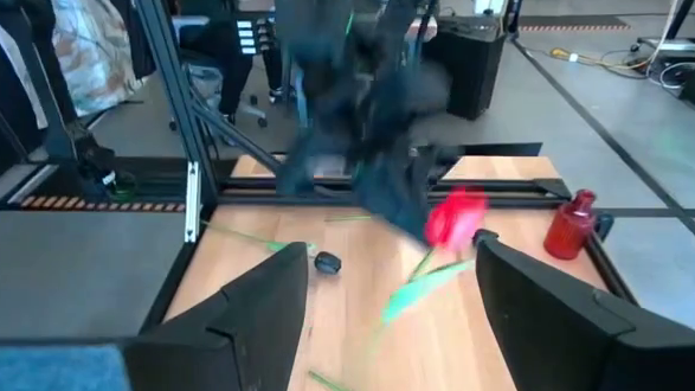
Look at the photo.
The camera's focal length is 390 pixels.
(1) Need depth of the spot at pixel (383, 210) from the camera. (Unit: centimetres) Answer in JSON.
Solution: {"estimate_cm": 31.3}
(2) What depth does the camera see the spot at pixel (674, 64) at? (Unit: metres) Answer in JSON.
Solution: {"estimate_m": 3.206}
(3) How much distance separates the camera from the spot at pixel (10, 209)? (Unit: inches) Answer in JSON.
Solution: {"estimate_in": 87.4}
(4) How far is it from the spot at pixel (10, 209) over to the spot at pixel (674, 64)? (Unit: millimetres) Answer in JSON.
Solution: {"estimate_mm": 4952}
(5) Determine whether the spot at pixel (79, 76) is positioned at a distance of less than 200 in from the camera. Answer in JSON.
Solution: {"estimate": true}
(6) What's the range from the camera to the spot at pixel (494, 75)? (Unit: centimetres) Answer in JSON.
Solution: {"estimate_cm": 268.4}
